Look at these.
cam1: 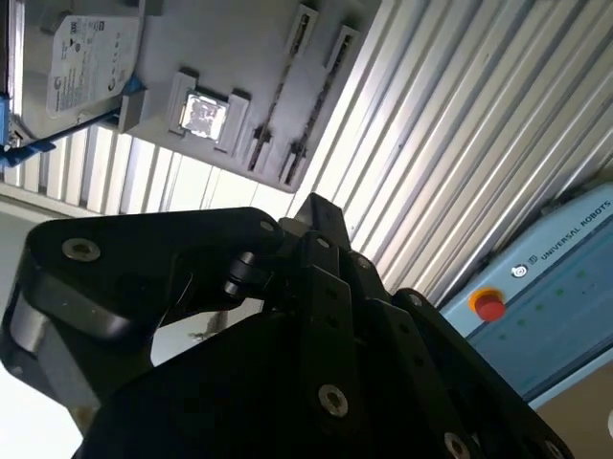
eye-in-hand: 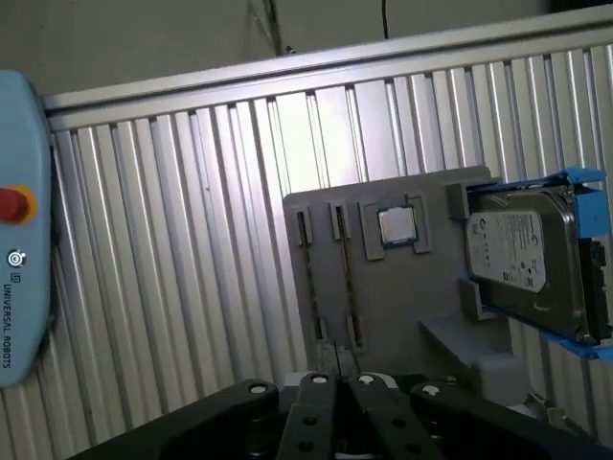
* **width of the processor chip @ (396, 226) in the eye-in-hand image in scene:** 3.3 cm.
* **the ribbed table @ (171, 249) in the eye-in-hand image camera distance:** 37.8 cm.
